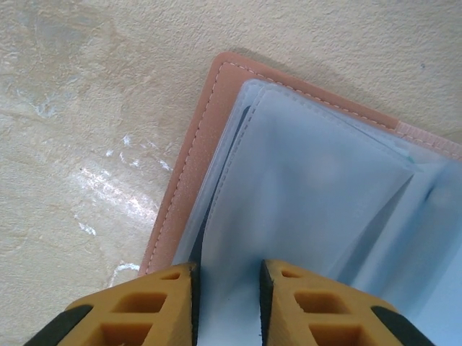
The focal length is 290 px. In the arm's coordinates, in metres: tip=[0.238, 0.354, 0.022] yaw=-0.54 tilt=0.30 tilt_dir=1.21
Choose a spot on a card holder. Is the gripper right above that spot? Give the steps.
Card holder: pixel (190, 165)
Where the gripper would land: (231, 273)
Error right in the picture ≈ -0.015 m
Error up in the picture ≈ 0.034 m
Picture right, in the arm's axes = (cos(yaw), sin(yaw)) = (cos(-0.54), sin(-0.54)) = (0.858, -0.514)
Picture up, in the arm's axes = (-sin(yaw), cos(yaw)) = (0.514, 0.858)
Move = error right × picture right + error up × picture up = -0.015 × (0.858, -0.514) + 0.034 × (0.514, 0.858) = (0.005, 0.037) m
New position = tip + move = (0.238, 0.354) + (0.005, 0.037) = (0.243, 0.391) m
Length of the move = √(0.005² + 0.037²) = 0.037 m
Lined up (within 0.02 m)? 0.037 ≥ 0.02, so no
